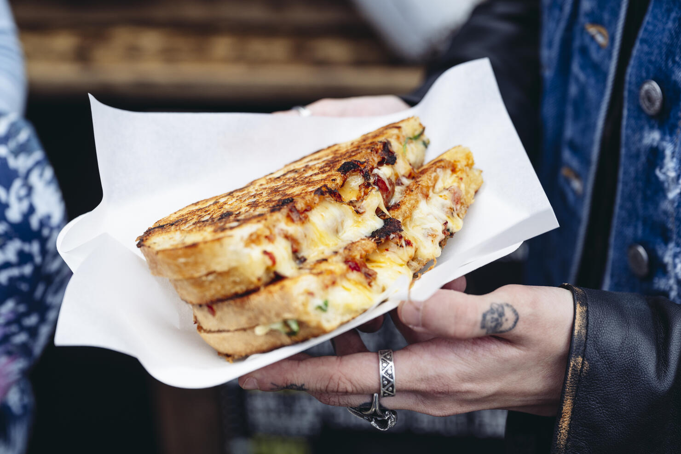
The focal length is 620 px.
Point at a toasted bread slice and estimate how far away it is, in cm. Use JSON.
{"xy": [282, 213], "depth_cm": 28.2}
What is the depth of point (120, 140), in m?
0.365
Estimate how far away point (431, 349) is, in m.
0.292
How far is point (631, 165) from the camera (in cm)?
34.4
